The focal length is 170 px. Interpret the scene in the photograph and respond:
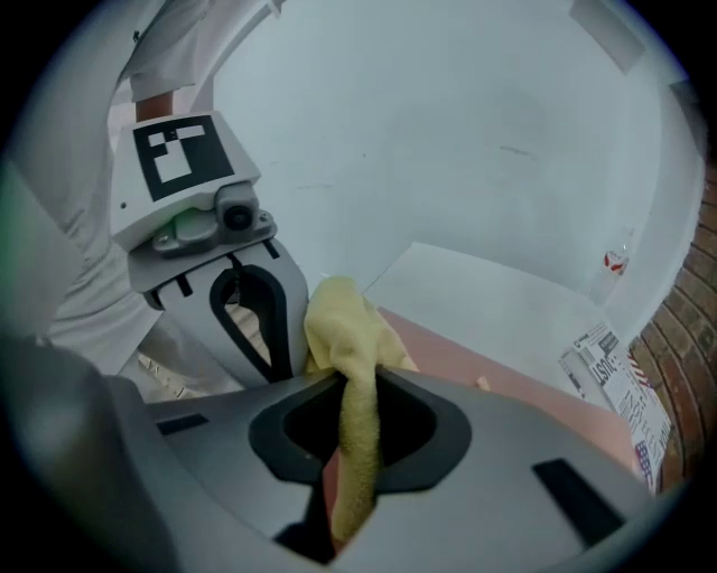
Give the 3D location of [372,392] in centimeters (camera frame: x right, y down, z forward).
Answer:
(0.6, 6.1, 8.8)

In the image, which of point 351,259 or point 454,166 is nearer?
point 454,166

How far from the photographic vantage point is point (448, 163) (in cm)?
40.7

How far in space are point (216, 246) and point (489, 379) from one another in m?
0.21

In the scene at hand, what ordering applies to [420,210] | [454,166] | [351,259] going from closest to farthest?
[454,166], [420,210], [351,259]

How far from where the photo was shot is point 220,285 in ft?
0.28

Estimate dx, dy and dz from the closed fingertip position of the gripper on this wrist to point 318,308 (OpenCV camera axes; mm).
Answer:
(-23, -38, 7)

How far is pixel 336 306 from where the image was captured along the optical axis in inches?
4.51

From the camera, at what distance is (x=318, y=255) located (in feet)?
3.07

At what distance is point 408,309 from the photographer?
26.6cm

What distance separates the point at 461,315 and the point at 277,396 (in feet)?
0.90

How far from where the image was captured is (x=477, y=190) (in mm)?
396

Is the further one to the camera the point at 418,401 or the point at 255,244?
the point at 255,244

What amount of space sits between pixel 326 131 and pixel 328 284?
76.8 cm

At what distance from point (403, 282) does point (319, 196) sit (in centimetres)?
64.3

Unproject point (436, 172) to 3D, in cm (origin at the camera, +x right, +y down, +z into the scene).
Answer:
(22.6, -34.7, 43.8)

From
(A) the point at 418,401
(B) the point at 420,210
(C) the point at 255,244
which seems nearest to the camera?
(A) the point at 418,401

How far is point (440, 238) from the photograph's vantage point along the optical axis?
1.708ft

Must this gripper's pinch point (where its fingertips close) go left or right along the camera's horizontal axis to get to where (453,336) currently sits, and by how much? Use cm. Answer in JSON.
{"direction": "right", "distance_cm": 13.5}

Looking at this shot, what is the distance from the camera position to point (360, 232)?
27.59 inches

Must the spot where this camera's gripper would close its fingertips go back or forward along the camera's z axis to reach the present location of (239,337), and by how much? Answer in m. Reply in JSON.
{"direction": "back", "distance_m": 0.024}

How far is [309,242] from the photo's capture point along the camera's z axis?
3.027ft

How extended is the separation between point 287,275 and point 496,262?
0.57m

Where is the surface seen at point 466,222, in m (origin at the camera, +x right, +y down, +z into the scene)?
(0.317, -0.195, 0.451)

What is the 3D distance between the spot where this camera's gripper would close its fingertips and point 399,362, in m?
0.03

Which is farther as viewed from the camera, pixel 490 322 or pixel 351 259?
pixel 351 259

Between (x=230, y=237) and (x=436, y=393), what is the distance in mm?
142
